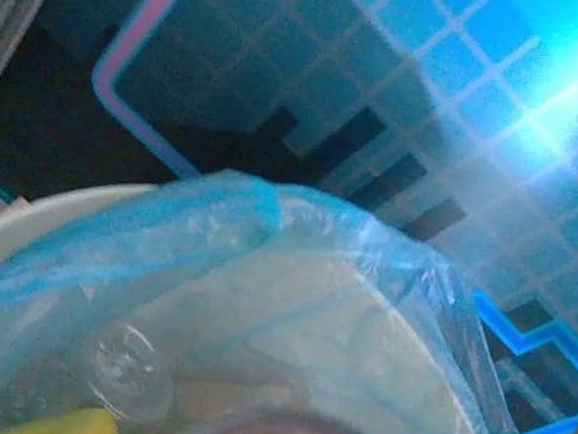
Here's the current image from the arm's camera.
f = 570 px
point 288,182 distance from lens = 42.6 cm
point 439,169 / point 371,201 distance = 5.6 cm
point-to-point distance point 556,203–point 288,182 = 18.9 cm
